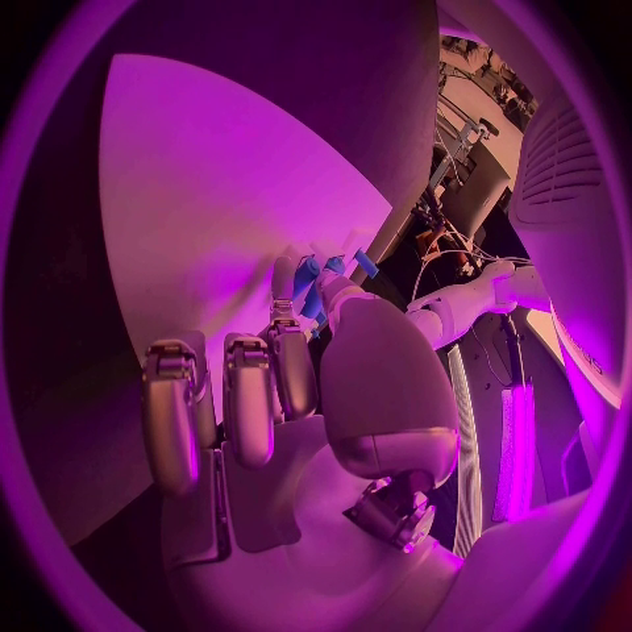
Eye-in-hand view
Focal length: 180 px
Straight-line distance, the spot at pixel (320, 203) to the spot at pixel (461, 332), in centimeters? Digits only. 43.8
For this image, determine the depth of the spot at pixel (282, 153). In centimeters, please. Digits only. 7.1
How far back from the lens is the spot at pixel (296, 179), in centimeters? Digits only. 9.0
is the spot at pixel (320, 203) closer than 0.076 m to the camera no
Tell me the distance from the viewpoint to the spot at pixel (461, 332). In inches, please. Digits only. 13.6
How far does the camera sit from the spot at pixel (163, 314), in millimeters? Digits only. 72
